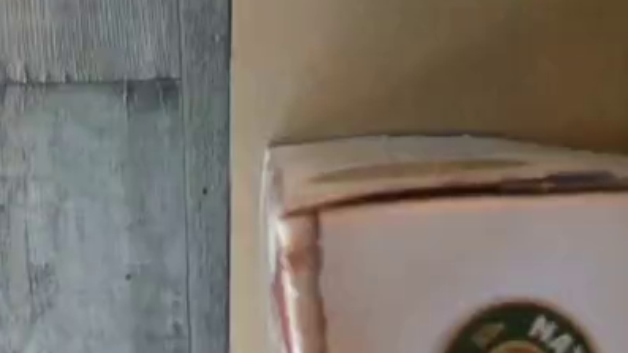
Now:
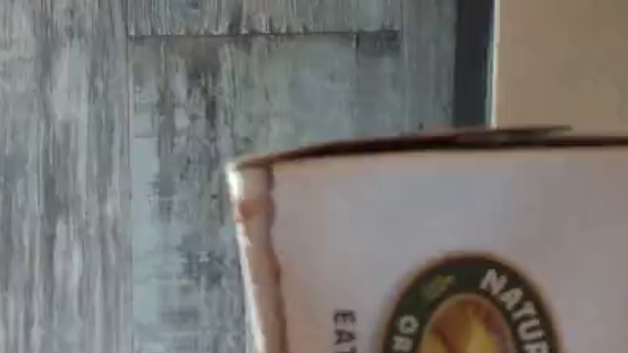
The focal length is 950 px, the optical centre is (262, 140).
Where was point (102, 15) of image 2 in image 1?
out of view
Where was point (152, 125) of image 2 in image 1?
out of view
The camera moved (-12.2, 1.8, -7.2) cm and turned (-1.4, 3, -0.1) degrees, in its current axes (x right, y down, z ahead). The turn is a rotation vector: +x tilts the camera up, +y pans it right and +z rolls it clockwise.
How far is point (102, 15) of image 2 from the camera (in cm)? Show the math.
In image 1: out of view, so can't triangulate
Depth by eye ≈ 45.8 cm
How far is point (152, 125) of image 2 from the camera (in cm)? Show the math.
In image 1: out of view, so can't triangulate
Depth by eye ≈ 46.1 cm
